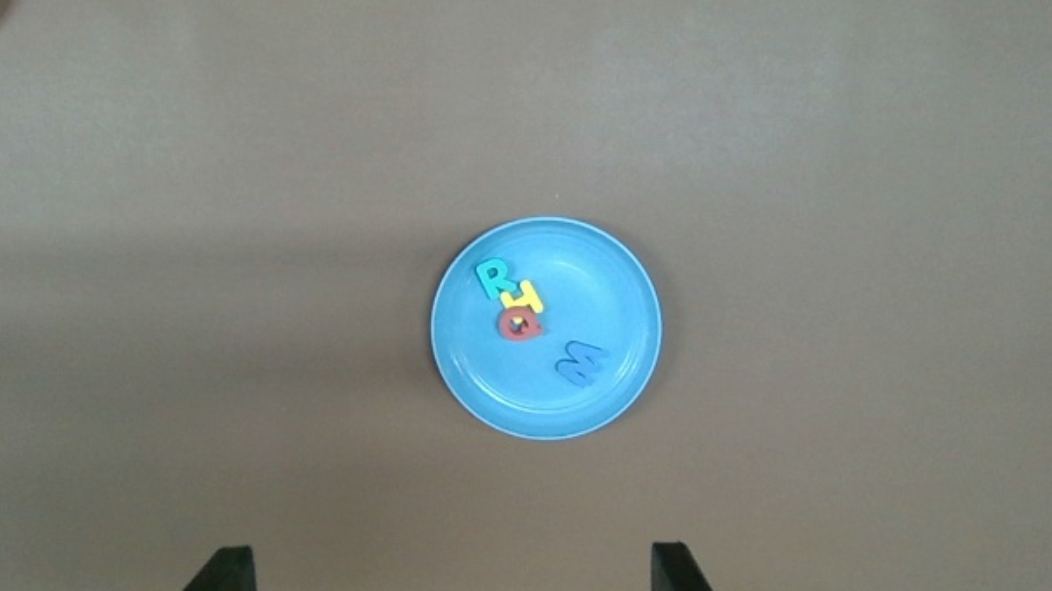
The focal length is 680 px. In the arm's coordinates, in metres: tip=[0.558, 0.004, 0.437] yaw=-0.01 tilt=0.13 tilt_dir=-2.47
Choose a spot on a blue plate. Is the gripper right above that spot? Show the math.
Blue plate: at (548, 315)
Spot straight below the gripper: (531, 279)
Error right in the picture ~ 0.015 m
Error up in the picture ~ -0.032 m
Picture right, in the arm's axes = (cos(yaw), sin(yaw)) = (cos(-0.01), sin(-0.01)) = (1.000, -0.010)
Picture up, in the arm's axes = (-sin(yaw), cos(yaw)) = (0.010, 1.000)
Move = error right * picture right + error up * picture up = 0.015 * (1.000, -0.010) + (-0.032) * (0.010, 1.000) = (0.015, -0.032) m
Target = tip + move = (0.558, 0.004) + (0.015, -0.032) = (0.573, -0.028) m
Distance to move = sqrt(0.015**2 + (-0.032)**2) = 0.035 m
Lined up (within 0.02 m)? 0.035 >= 0.02, so no
